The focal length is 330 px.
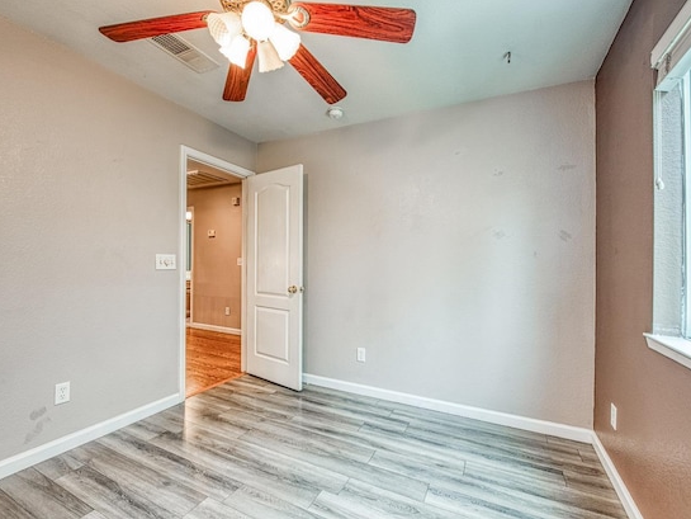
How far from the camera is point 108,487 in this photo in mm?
1662

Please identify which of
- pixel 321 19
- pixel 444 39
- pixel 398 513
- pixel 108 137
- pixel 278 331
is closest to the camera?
pixel 321 19

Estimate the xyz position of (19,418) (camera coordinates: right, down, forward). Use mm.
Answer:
(-1797, 874, 1779)

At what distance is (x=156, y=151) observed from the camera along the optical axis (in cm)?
250

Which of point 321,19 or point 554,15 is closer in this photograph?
point 321,19

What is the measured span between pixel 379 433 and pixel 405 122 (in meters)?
2.41

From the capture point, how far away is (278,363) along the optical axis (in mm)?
3117

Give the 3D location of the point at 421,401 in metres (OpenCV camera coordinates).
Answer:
(0.61, 1.16, 2.70)

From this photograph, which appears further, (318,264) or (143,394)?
(318,264)

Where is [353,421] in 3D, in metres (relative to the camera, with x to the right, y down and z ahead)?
(0.05, 1.20, 2.44)

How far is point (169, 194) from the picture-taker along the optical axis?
8.51 ft

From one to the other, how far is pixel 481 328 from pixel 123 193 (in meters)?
2.75

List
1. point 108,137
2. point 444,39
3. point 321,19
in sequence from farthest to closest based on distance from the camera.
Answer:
point 108,137
point 444,39
point 321,19

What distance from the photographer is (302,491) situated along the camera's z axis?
1675mm

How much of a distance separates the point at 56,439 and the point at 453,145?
3299 mm

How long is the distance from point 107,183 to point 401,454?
102 inches

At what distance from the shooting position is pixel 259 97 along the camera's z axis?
2.52 metres

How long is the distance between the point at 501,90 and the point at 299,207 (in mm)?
1785

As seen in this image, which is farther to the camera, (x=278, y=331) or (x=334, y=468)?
(x=278, y=331)

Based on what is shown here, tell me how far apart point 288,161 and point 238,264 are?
2.41 metres

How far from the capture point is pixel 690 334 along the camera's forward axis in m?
1.29

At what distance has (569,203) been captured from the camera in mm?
2263

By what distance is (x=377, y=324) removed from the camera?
9.48 feet
